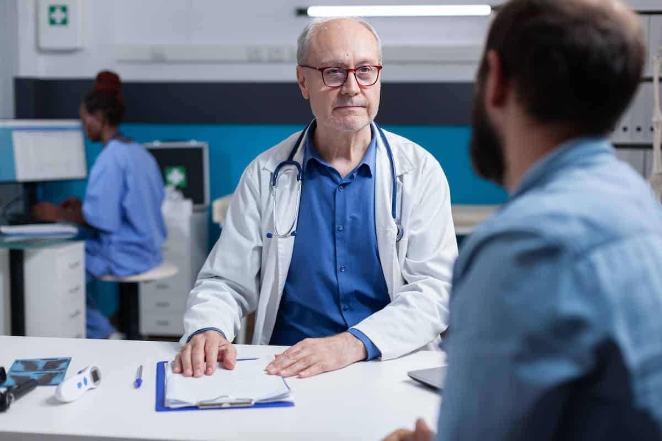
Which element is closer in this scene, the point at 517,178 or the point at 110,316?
the point at 517,178

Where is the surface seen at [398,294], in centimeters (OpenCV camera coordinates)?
(16, 17, 168)

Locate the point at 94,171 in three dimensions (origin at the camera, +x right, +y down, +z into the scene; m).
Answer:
(-1.15, -0.24, 3.52)

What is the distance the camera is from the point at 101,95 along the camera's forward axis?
3766 mm

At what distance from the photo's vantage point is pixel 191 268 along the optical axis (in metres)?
4.16

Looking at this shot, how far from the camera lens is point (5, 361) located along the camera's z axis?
4.60 feet

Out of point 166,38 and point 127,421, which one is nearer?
point 127,421

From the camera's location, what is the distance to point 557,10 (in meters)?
0.66

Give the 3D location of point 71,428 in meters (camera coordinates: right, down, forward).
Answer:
(-0.39, 0.31, 1.09)

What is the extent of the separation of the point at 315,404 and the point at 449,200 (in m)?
0.77

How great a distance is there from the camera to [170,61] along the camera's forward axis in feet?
14.9

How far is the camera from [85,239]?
140 inches

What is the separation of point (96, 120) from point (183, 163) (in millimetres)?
653

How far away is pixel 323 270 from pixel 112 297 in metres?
3.32

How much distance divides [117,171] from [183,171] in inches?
31.3

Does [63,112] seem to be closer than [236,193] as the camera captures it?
No

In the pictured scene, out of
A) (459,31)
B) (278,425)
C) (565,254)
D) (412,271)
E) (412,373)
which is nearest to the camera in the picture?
(565,254)

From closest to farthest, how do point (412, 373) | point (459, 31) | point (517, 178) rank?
point (517, 178) < point (412, 373) < point (459, 31)

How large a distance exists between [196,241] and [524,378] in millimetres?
3805

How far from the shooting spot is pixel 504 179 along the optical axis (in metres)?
0.77

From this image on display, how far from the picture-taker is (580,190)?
0.64 meters

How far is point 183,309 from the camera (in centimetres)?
408

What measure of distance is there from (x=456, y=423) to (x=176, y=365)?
80cm
